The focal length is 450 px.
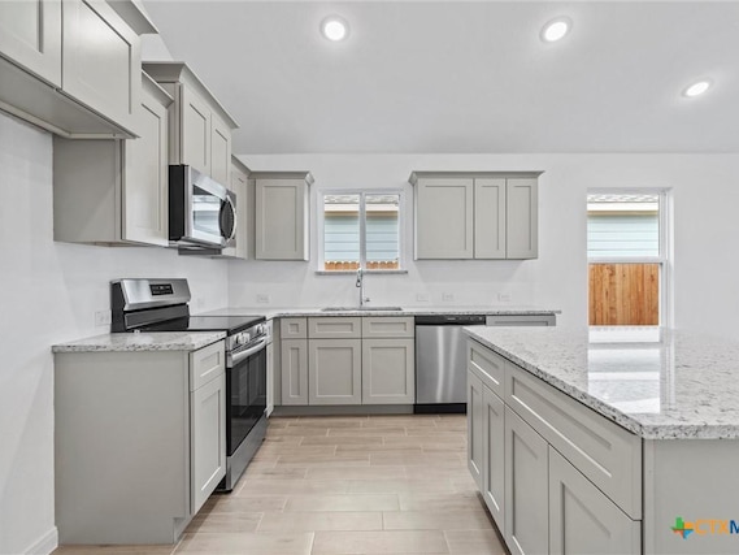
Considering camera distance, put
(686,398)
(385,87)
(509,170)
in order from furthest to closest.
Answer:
(509,170) → (385,87) → (686,398)

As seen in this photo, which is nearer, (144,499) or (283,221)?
(144,499)

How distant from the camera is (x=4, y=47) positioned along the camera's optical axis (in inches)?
47.8

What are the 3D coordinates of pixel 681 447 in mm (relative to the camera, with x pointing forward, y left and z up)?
(900, -614, -335)

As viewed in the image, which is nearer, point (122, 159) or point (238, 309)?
point (122, 159)

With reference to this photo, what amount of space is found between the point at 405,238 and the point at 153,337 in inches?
113

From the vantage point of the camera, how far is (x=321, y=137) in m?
4.36

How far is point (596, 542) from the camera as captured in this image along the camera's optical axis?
109 cm

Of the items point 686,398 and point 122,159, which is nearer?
point 686,398

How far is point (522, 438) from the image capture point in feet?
5.29

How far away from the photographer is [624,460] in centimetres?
97

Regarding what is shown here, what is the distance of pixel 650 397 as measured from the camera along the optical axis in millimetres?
1065

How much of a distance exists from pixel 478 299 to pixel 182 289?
9.25 ft

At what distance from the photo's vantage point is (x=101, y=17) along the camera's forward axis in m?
1.71

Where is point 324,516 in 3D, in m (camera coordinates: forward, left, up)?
(2.29, 0.23, -1.21)

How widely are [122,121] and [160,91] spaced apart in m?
0.62

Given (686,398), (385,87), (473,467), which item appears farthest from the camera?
(385,87)

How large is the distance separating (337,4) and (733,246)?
4.49m

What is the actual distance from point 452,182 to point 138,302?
2.86m

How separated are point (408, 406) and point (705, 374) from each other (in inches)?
114

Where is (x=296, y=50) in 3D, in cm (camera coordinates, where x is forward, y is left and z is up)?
(345, 55, 173)

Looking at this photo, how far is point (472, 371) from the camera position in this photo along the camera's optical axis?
2387 millimetres

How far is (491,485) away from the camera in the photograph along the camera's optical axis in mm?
2055
